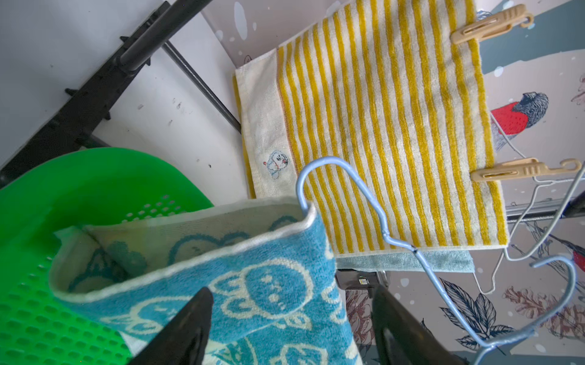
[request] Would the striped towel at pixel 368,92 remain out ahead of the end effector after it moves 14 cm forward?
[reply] yes
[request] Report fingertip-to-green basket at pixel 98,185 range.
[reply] 15.8 cm
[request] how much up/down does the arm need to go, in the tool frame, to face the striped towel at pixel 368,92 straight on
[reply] up: 6.1 cm
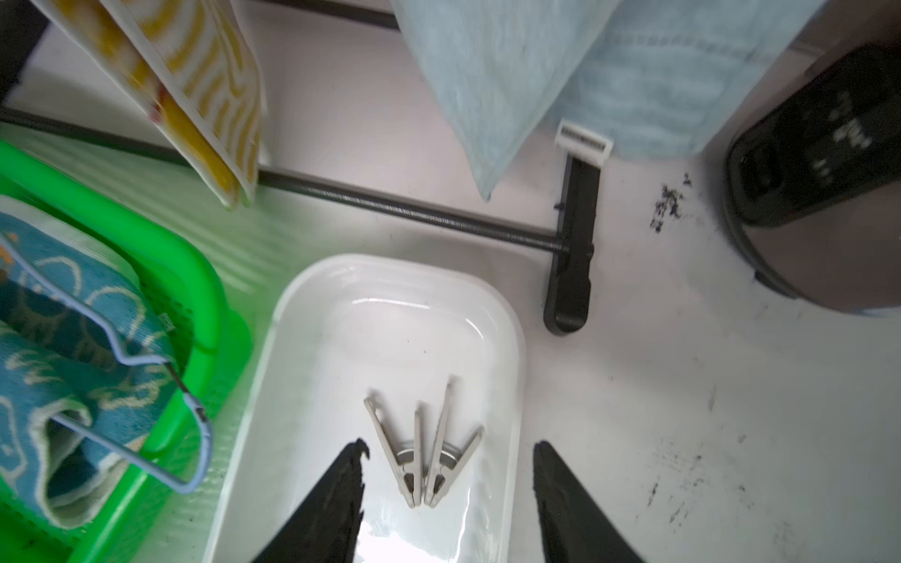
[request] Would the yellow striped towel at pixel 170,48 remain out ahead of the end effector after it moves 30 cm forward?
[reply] no
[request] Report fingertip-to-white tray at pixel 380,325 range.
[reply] 17.6 cm
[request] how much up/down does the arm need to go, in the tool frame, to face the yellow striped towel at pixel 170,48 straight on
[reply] up: 11.2 cm
